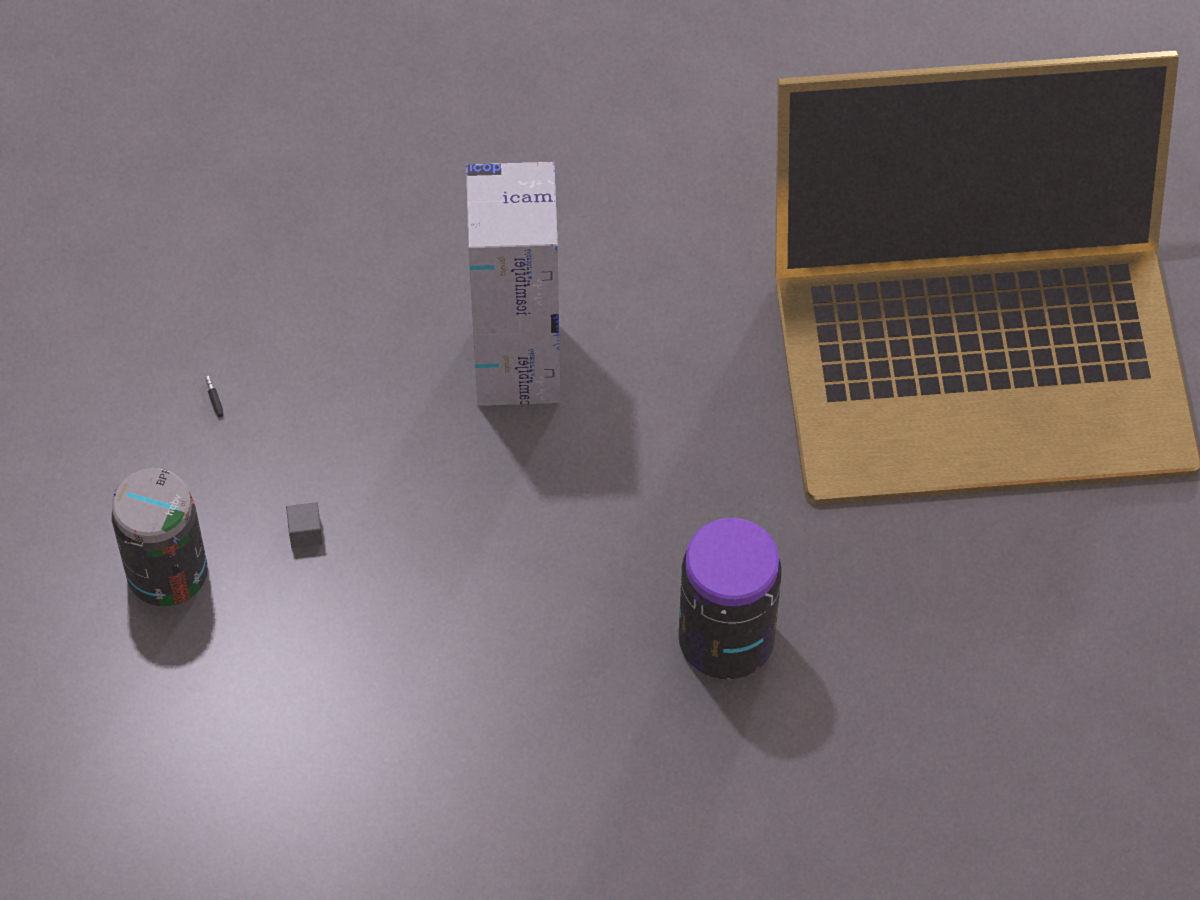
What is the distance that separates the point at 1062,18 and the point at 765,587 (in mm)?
703

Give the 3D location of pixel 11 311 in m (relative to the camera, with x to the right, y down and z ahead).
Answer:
(-0.483, -0.114, 2.697)

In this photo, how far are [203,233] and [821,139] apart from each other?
526 mm

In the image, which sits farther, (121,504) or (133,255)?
(133,255)

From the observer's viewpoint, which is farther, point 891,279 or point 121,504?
point 891,279

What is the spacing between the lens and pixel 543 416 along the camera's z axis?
8.683 feet

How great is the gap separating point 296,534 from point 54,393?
25.0 cm

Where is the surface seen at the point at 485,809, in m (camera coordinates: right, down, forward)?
(-0.086, 0.270, 2.470)

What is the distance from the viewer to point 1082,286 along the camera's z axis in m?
2.696

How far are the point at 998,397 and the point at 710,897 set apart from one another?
49.0 cm

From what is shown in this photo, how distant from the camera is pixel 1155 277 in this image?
2702mm

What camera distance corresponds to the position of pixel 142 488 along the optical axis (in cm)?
247.9

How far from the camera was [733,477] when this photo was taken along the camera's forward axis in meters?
2.618

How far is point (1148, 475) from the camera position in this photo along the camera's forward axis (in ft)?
8.563

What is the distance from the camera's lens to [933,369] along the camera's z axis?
2.655 metres

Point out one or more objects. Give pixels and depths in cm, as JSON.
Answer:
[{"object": "box", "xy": [514, 282], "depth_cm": 249.9}]

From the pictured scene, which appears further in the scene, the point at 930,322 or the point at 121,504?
the point at 930,322

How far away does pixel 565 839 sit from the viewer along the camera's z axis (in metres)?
2.458
